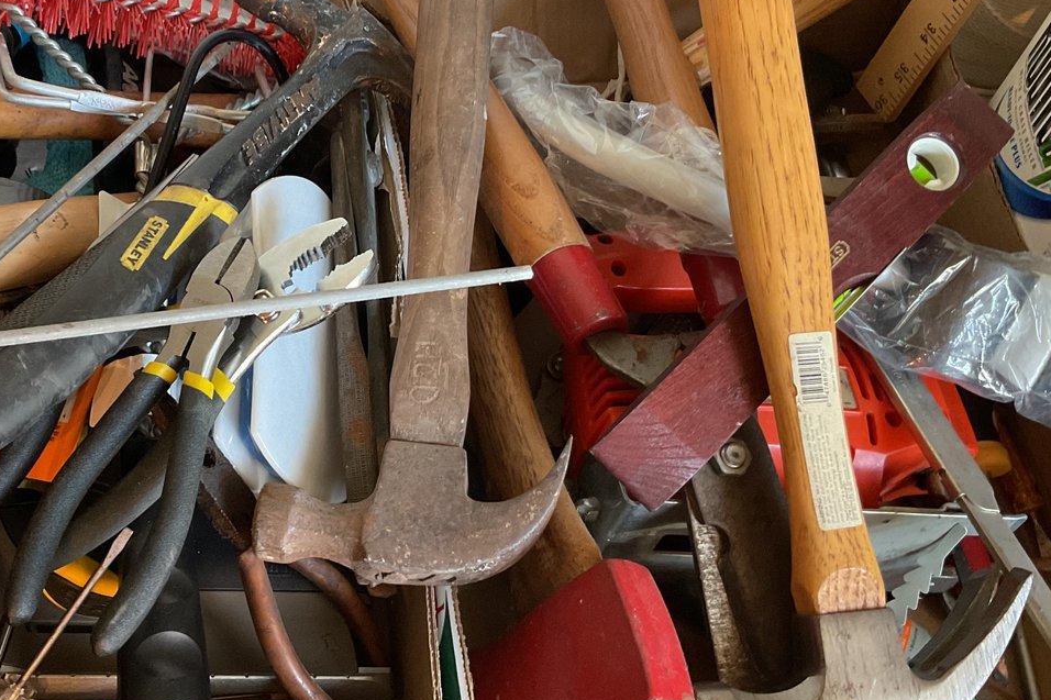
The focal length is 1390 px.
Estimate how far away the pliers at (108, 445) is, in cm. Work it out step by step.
Edges: (251, 250), (6, 615)
Real size parallel to the image plane ≈ 17.8 cm
Size in the image = √((251 - 6)² + (615 - 250)²) = 440 px
Depth = focal length × real size / size in the image = 1390 × 17.8 / 440 = 56.2 cm
